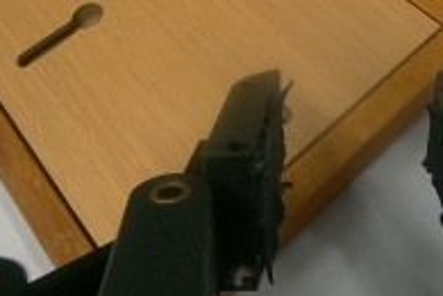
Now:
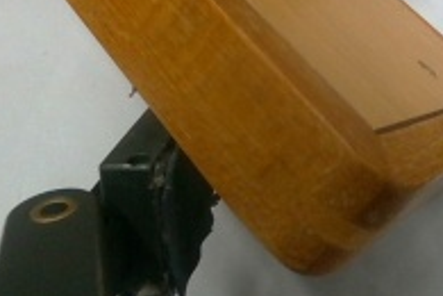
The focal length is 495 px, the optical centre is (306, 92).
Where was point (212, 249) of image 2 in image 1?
hidden
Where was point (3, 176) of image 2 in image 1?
out of view
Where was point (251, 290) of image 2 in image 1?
hidden
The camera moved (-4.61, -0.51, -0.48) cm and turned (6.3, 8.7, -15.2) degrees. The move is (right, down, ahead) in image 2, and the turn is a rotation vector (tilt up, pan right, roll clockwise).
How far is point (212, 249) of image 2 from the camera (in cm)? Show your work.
Same point in image 1: hidden, so can't triangulate
Depth ≈ 12.9 cm
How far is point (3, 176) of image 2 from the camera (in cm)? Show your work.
Same point in image 1: out of view, so can't triangulate
Depth ≈ 12.9 cm
